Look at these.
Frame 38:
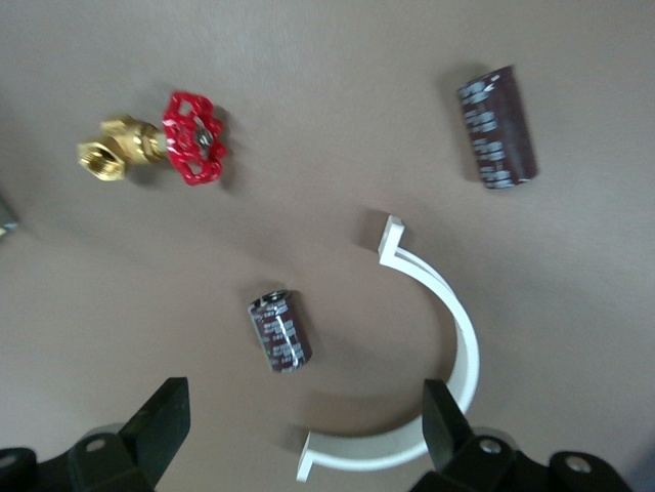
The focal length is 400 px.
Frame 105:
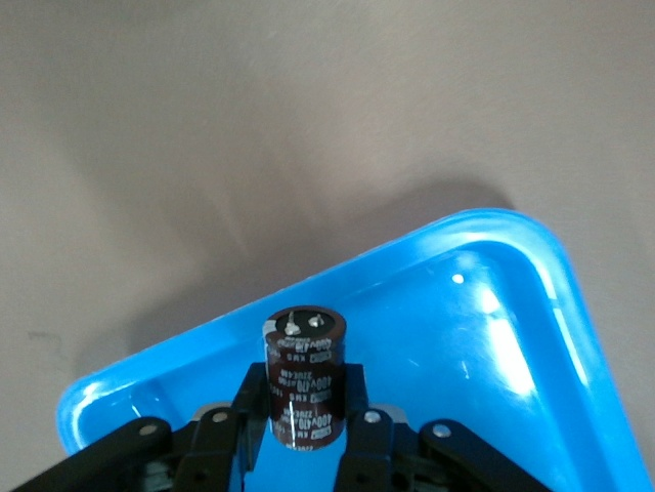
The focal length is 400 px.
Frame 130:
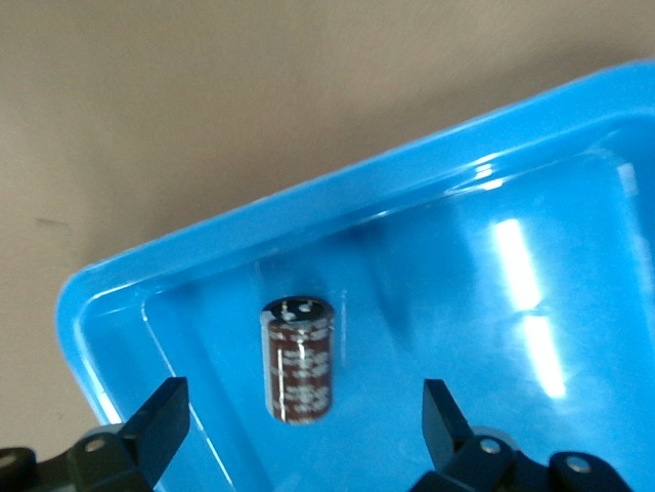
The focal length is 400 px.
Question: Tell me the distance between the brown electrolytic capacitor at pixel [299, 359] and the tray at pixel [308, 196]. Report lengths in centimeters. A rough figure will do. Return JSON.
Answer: {"result_cm": 7}

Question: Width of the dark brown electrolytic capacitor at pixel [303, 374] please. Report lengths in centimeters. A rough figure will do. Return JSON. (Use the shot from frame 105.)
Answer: {"result_cm": 3}

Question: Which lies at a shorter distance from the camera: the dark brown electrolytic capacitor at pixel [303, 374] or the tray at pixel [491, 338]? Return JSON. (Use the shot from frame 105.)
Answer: {"result": "dark brown electrolytic capacitor"}

